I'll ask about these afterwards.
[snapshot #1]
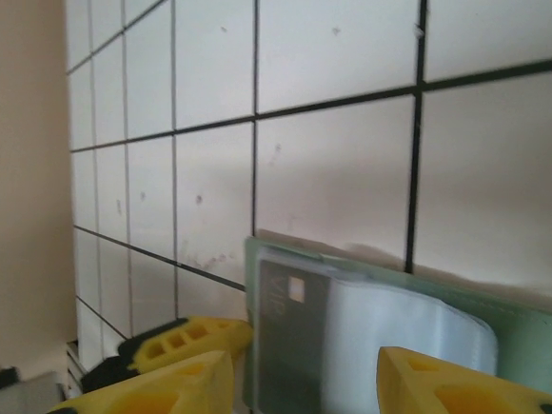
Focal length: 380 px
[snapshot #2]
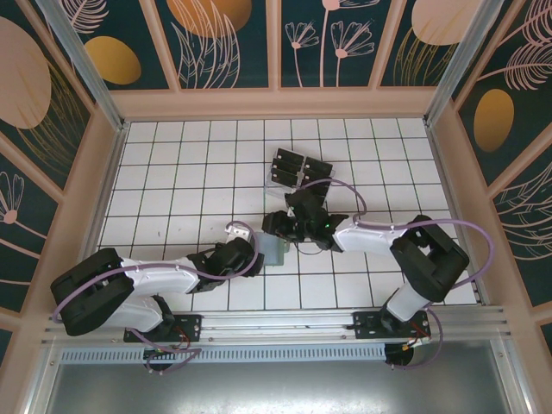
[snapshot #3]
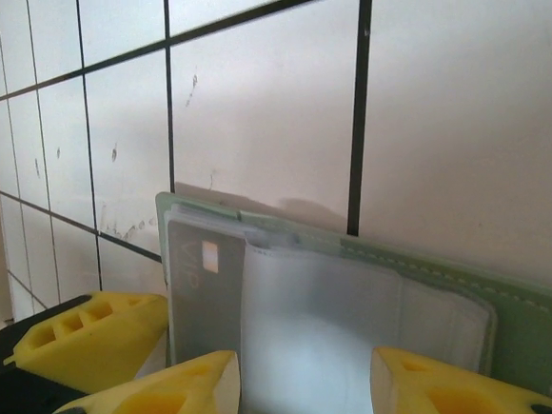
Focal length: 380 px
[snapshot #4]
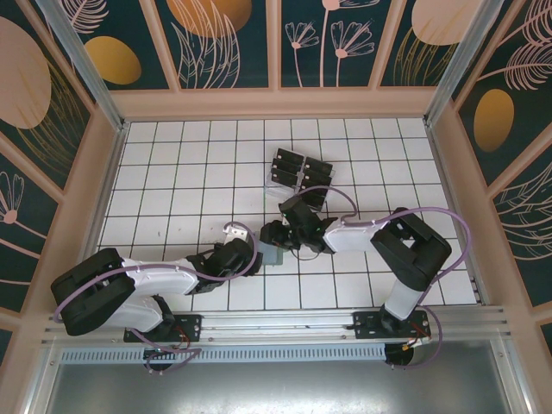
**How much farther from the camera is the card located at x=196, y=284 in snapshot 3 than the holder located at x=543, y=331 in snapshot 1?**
38 mm

